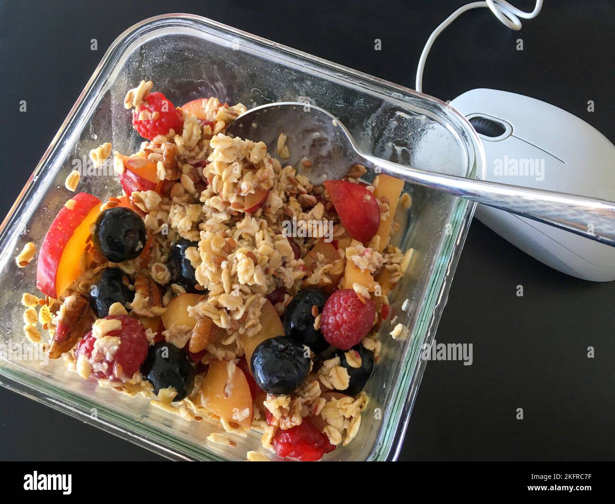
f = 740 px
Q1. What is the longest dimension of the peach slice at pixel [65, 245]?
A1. 39 mm.

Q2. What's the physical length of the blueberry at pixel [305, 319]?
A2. 21 mm.

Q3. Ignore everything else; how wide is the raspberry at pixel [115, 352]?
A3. 21 mm.

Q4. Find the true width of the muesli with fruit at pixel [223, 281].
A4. 122 mm.

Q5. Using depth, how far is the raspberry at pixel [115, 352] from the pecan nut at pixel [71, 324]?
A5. 25 mm.

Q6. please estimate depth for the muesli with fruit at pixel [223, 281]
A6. 253 mm.

